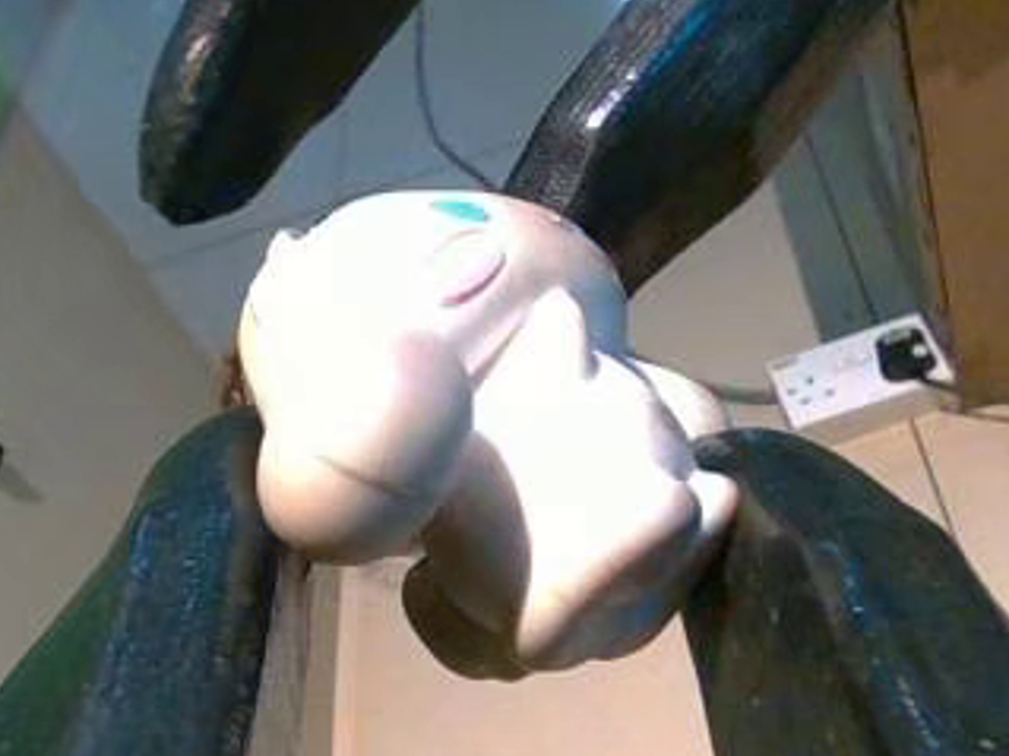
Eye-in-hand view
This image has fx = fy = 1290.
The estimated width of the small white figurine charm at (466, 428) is 3.7 cm.
